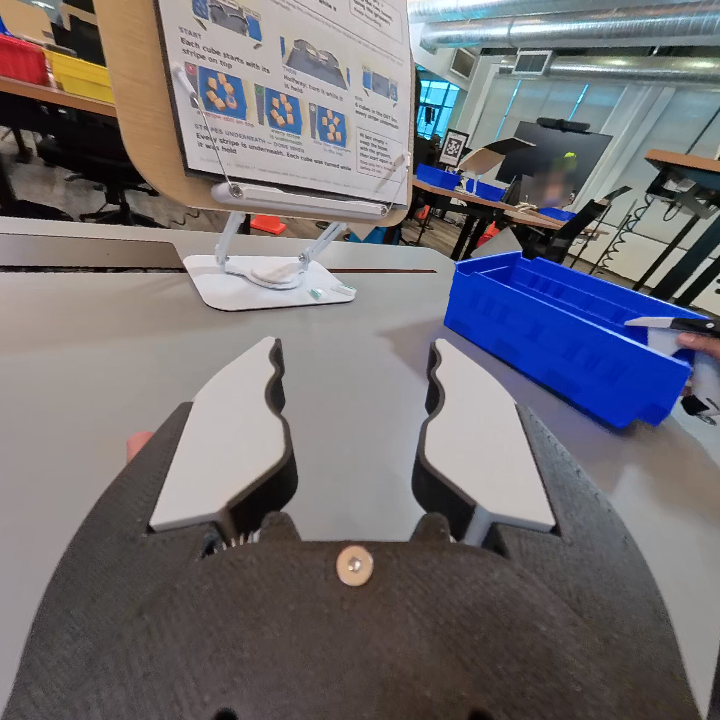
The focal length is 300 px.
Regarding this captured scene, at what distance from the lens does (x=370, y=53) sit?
0.35 metres

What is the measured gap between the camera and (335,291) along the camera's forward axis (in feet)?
1.61

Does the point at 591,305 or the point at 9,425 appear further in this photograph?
the point at 591,305

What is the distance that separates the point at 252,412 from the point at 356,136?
1.277 ft

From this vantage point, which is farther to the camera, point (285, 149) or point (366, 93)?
point (366, 93)

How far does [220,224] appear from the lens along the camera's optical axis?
2.70 meters

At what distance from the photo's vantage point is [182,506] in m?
0.06

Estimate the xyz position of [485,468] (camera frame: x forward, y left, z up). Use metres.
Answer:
(0.070, -0.029, -0.025)

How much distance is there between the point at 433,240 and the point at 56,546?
4.84 m

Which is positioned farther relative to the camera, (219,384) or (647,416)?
(647,416)

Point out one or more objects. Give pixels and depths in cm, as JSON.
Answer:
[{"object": "bin", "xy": [553, 339], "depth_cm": 37.3}, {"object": "instruction sheet", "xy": [288, 97], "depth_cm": 30.2}]

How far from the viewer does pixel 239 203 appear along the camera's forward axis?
0.975ft

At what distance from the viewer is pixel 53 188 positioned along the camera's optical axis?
7.849ft

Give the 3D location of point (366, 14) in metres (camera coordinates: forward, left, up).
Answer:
(0.341, -0.007, 0.390)

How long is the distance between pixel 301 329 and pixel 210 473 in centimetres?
32.5

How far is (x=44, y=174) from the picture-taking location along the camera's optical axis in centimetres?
256.1

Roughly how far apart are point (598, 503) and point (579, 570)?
0.02 meters

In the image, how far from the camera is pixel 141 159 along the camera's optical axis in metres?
0.25
